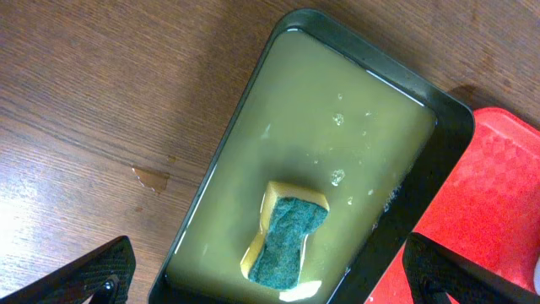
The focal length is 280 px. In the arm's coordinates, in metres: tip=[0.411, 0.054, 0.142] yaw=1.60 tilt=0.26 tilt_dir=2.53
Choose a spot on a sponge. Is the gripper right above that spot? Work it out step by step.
Sponge: pixel (295, 208)
Going straight down, the gripper lands at: (243, 148)
Offset right in the picture ~ 0.043 m
Offset up in the picture ~ -0.046 m
Picture right, in the arm's axes = (cos(yaw), sin(yaw)) = (cos(1.60), sin(1.60)) = (-0.029, 1.000)
Picture up, in the arm's axes = (-sin(yaw), cos(yaw)) = (-1.000, -0.029)
Move = offset right * picture right + offset up * picture up = 0.043 * (-0.029, 1.000) + (-0.046) * (-1.000, -0.029) = (0.045, 0.044) m
Goal = tip + move = (0.411, 0.054) + (0.045, 0.044) = (0.456, 0.098) m
Length of the move = sqrt(0.045**2 + 0.044**2) = 0.063 m
Lined up (within 0.02 m)? 0.063 >= 0.02, so no
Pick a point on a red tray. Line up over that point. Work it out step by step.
Red tray: pixel (481, 219)
Going straight down, the gripper lands at: (243, 148)
Offset right in the picture ~ 0.267 m
Offset up in the picture ~ -0.089 m
Picture right, in the arm's axes = (cos(yaw), sin(yaw)) = (cos(1.60), sin(1.60)) = (-0.029, 1.000)
Picture up, in the arm's axes = (-sin(yaw), cos(yaw)) = (-1.000, -0.029)
Move = offset right * picture right + offset up * picture up = 0.267 * (-0.029, 1.000) + (-0.089) * (-1.000, -0.029) = (0.081, 0.270) m
Goal = tip + move = (0.411, 0.054) + (0.081, 0.270) = (0.492, 0.324) m
Length of the move = sqrt(0.081**2 + 0.270**2) = 0.282 m
Already lined up (within 0.02 m)? 0.282 >= 0.02, so no
